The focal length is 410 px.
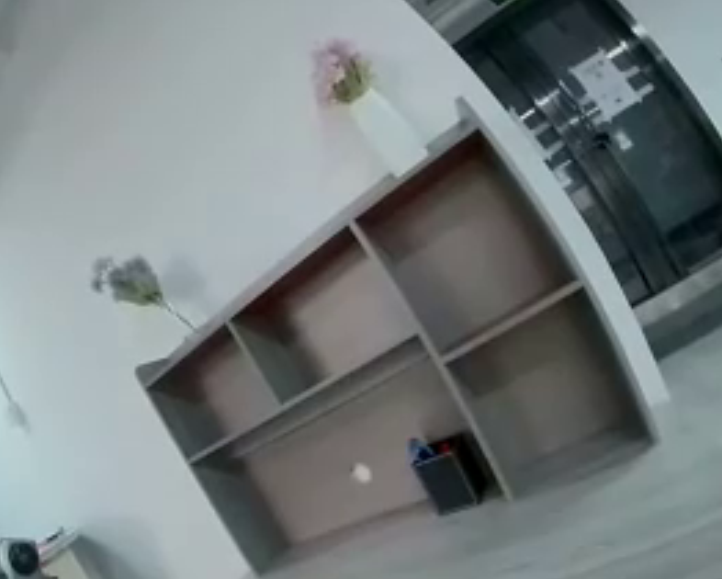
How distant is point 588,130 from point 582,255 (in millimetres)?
2827

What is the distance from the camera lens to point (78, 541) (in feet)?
4.050

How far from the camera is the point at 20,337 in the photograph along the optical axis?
122.9 cm

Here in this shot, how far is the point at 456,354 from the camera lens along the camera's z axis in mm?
659

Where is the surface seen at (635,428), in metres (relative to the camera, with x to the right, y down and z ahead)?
(0.468, 0.201, 0.650)

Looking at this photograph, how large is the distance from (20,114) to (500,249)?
1511 millimetres

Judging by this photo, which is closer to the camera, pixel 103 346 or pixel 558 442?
pixel 558 442

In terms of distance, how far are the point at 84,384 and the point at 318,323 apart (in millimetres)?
863

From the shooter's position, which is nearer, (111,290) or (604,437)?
(604,437)

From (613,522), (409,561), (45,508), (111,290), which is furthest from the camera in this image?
(45,508)

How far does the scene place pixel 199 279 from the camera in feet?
3.150

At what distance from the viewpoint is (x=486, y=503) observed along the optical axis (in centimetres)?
67.3

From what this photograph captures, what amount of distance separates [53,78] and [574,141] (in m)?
3.155

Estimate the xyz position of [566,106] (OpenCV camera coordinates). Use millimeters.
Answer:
(1494, -1347, 3062)

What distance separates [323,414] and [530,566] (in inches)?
20.06

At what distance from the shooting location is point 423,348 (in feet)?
2.500

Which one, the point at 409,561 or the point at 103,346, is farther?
the point at 103,346

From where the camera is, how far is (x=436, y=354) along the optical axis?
0.672 metres

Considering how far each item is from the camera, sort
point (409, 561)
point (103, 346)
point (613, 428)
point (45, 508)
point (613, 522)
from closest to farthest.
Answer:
point (613, 522), point (409, 561), point (613, 428), point (103, 346), point (45, 508)

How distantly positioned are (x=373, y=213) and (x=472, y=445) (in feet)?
1.493

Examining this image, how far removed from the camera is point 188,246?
96.2 centimetres

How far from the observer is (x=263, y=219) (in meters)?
0.905

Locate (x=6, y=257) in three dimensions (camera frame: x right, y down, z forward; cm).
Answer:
(-126.1, -19.5, 121.5)
